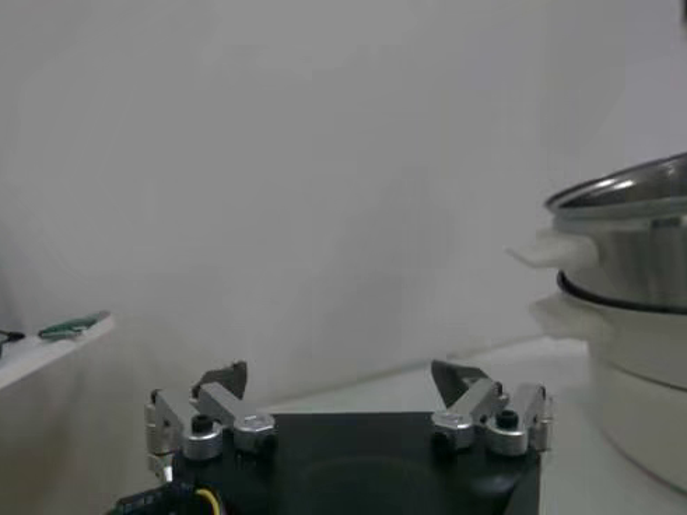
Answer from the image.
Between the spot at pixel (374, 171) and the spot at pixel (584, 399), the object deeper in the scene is the spot at pixel (374, 171).
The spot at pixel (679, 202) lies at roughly 275 millimetres from the camera.
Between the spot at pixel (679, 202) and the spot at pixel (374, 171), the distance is 431 millimetres.
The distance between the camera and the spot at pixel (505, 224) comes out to 669 millimetres.
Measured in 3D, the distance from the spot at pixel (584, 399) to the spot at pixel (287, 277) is 414 millimetres.
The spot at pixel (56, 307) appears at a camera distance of 736 millimetres.
